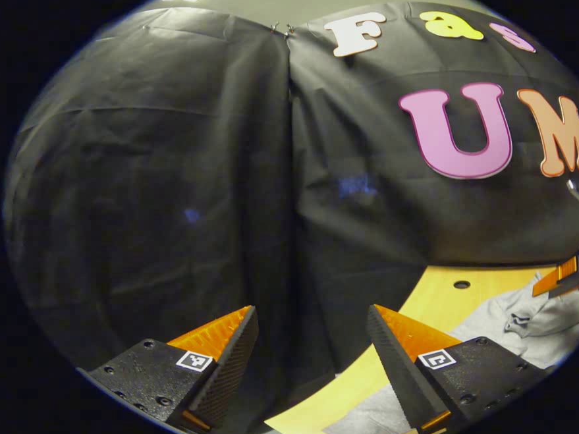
closer one? the spot at column 261, row 255 / the spot at column 343, row 353
=> The spot at column 261, row 255
The table near column 437, row 300 is how far from the camera?
=> About 414 millimetres
I'm wondering how far the spot at column 254, row 292 is from the table near column 437, row 300.
=> About 484 millimetres
